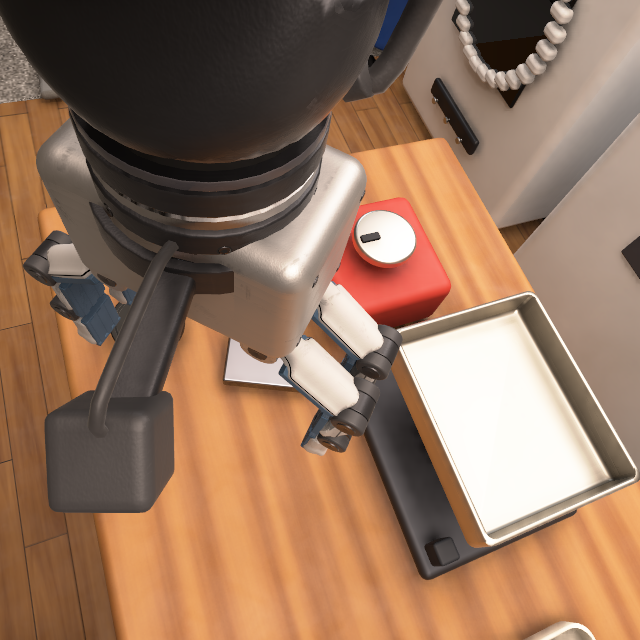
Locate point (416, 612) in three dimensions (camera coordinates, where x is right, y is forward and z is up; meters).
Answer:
(0.088, 0.474, -0.266)

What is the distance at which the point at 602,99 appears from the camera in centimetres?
126.0

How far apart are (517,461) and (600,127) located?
4.155 feet

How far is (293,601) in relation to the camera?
463 mm

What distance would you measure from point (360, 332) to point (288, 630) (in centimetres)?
35.7

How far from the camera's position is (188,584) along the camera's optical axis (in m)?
0.46

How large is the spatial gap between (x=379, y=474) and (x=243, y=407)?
15.3 centimetres

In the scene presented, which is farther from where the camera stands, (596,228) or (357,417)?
(596,228)

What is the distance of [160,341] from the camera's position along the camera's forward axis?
133 mm

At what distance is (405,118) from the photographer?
192.8 centimetres

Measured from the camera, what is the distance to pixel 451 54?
5.419 ft

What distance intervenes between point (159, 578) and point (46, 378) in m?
1.04

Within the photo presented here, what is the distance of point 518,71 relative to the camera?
53.57 inches

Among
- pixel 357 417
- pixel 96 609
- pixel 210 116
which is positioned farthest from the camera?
pixel 96 609

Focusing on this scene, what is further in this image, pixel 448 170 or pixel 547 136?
pixel 547 136

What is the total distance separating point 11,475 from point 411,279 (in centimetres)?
113.7

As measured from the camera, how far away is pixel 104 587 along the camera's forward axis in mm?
1150

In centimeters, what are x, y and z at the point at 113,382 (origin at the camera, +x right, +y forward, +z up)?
(-4.3, 10.9, -1.3)

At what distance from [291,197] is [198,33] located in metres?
0.05

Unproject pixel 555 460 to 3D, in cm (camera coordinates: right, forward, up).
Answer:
(20.0, 44.3, -11.9)

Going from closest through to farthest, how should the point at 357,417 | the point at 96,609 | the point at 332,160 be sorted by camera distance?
the point at 332,160 < the point at 357,417 < the point at 96,609

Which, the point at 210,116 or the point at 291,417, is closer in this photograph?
the point at 210,116

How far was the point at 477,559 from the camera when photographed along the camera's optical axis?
50.2 cm
